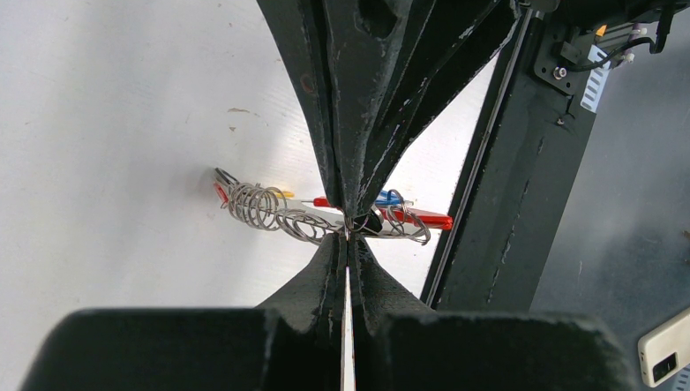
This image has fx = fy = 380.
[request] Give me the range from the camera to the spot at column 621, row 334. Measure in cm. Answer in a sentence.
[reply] Along the camera's viewing axis, the spot at column 621, row 334 is 52.3 cm out.
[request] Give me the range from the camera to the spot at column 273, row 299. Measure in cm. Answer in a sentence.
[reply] Along the camera's viewing axis, the spot at column 273, row 299 is 8.4 cm out.
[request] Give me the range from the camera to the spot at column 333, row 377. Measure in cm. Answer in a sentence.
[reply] Along the camera's viewing axis, the spot at column 333, row 377 is 6.3 cm out.
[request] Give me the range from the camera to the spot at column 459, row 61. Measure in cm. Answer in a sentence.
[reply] Along the camera's viewing axis, the spot at column 459, row 61 is 11.6 cm out.
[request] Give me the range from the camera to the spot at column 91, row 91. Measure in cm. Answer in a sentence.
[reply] Along the camera's viewing axis, the spot at column 91, row 91 is 29.7 cm out.
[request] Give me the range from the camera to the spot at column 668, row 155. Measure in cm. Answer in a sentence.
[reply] Along the camera's viewing axis, the spot at column 668, row 155 is 51.4 cm out.
